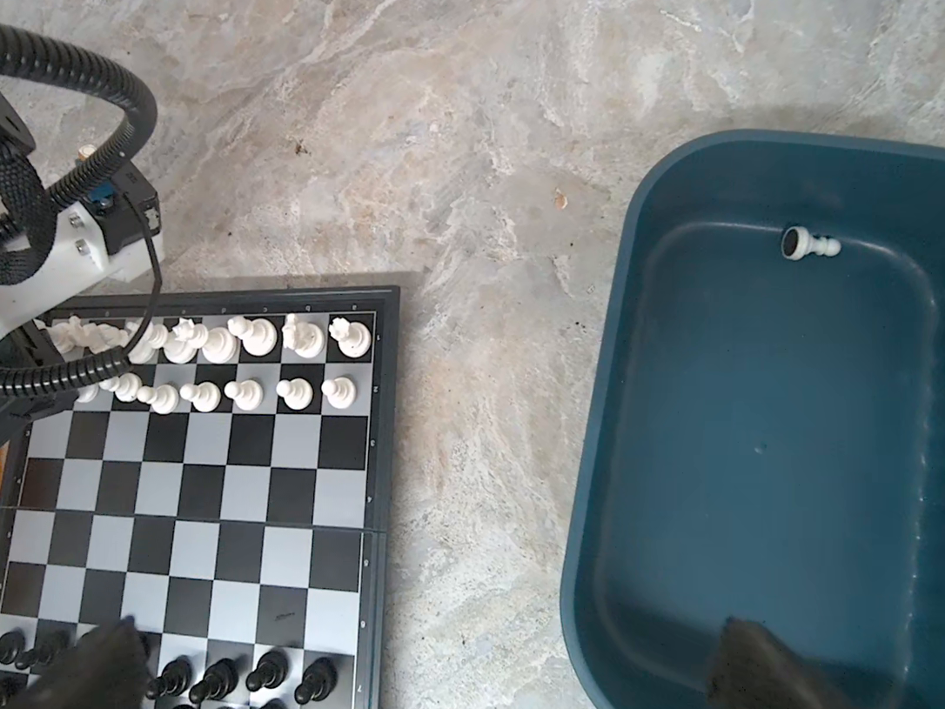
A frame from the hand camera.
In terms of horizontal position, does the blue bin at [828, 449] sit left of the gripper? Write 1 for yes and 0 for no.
0
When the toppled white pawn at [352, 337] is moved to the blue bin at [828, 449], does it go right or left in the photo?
right
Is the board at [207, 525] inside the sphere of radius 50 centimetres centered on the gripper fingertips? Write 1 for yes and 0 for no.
1
